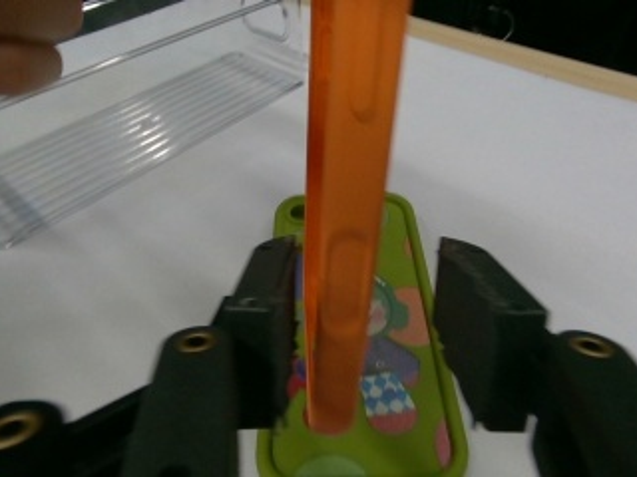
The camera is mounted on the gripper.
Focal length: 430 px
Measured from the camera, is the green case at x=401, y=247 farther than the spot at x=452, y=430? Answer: yes
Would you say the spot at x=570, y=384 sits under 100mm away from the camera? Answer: yes
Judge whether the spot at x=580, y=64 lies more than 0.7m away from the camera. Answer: no
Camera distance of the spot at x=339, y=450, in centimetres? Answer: 15.3cm
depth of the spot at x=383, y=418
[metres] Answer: 0.160m
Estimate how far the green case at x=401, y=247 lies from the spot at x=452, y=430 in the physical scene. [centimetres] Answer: 9.0cm
